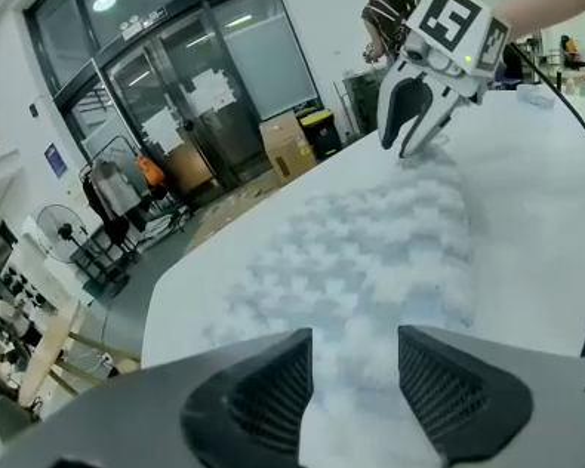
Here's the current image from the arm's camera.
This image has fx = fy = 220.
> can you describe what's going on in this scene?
a soft, pale blue and white checkered cloth is laid out on a white table, with dark gripper jaws in the foreground and another gripper with black and white markers at the far end of the cloth. behind the table there are glass doors, a cardboard box, a clothes rack and a standing fan. the view is tilted and it looks like an indoor workspace.
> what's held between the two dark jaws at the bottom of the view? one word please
nothing
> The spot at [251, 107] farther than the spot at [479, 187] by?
2.72 m
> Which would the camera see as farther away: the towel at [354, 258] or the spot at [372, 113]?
the spot at [372, 113]
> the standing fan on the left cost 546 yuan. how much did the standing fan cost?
the standing fan cost 546 yuan.
